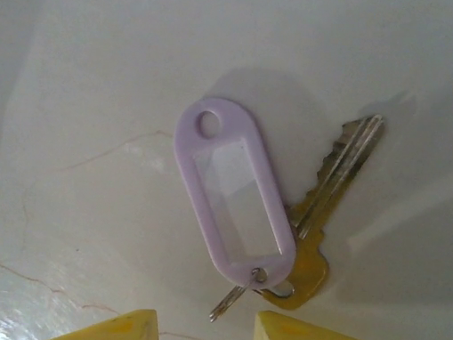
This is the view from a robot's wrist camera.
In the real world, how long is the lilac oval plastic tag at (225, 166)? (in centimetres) About 5.0 centimetres
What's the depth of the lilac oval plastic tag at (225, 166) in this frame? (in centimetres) About 8.7 centimetres
